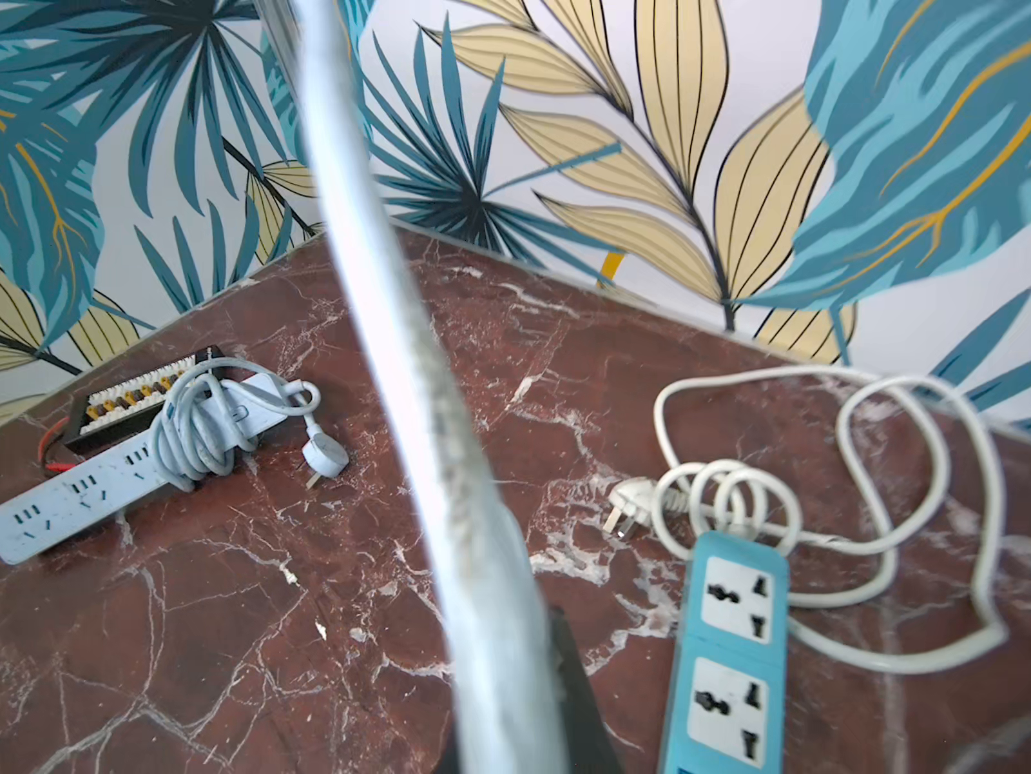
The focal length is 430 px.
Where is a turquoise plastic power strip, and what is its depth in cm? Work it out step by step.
Location: (729, 675)
Opposite edges: (676, 652), (786, 657)
Size in the image = √((786 − 676)² + (657 − 652)²) = 110 px
Physical size ≈ 5.5 cm
Depth = focal length × physical size ÷ size in the image = 430 × 5.5 ÷ 110 = 21.5 cm
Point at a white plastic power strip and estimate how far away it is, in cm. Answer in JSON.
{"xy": [105, 482], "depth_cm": 35.6}
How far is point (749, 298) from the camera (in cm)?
45.0
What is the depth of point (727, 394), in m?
0.401
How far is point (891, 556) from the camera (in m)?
0.290
